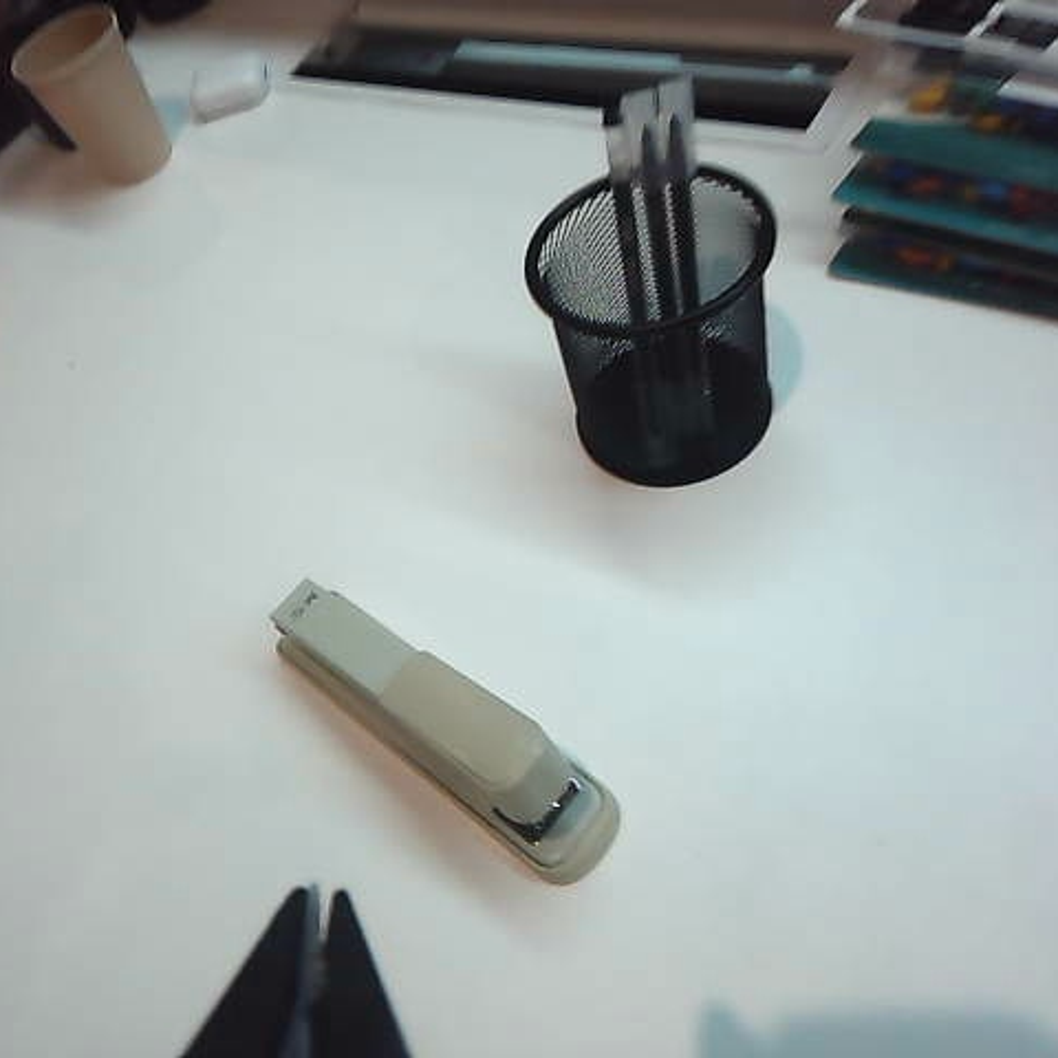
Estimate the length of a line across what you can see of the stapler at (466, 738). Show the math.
Physical span ≈ 15.6 cm
Endpoints: (293, 592), (603, 854)
Apparent span = √((603 − 293)² + (854 − 592)²) = 406 px
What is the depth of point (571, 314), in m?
0.36
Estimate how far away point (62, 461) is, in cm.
55.2
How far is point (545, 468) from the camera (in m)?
0.45
